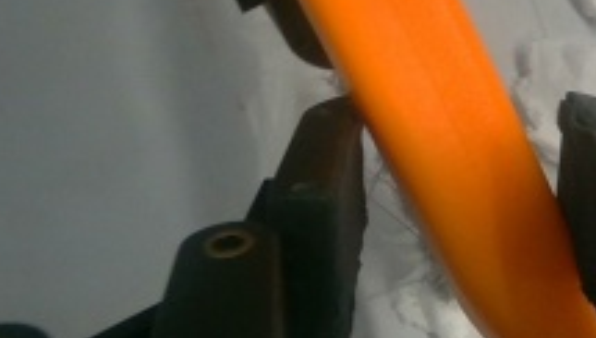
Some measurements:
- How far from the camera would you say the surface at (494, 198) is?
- 3.3 in
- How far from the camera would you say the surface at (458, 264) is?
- 3.5 in
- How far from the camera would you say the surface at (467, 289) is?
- 3.6 in
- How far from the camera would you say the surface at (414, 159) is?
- 3.4 in
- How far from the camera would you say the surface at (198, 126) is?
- 7.6 in
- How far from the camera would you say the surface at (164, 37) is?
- 7.8 in
